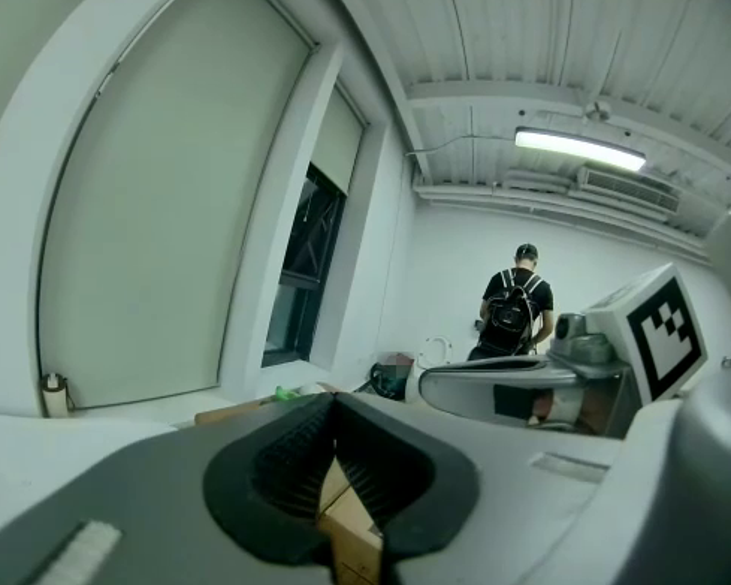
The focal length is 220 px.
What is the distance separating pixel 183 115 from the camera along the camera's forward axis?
1.821ft

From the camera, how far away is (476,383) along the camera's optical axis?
0.438ft

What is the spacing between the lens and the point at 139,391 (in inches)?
24.01

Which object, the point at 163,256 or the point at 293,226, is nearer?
the point at 163,256

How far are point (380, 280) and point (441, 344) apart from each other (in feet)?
3.574

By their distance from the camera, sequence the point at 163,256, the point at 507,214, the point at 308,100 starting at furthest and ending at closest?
the point at 507,214, the point at 308,100, the point at 163,256

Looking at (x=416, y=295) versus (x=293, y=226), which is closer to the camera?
(x=293, y=226)

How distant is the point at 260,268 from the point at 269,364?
0.869m

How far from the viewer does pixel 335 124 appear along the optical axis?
1.421 meters

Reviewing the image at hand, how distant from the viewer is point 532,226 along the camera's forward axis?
2656 mm

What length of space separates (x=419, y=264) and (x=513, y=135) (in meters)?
1.861

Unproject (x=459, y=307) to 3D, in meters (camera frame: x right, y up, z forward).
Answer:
(1.218, -0.195, 2.845)

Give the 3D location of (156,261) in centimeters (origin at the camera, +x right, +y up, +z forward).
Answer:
(-77.0, 11.4, 62.7)

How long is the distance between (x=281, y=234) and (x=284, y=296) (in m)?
0.856

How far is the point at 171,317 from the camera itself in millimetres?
720

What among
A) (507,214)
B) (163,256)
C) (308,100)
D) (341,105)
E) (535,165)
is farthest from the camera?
(507,214)

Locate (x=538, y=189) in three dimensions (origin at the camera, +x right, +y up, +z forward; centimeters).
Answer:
(211.1, 120.9, 225.9)

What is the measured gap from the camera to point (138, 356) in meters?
0.603

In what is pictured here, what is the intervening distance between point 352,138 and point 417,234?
5.547 feet

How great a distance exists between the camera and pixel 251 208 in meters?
0.981

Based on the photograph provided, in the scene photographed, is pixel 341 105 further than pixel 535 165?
No

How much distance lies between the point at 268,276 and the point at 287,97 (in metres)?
1.022

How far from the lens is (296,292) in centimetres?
182.4
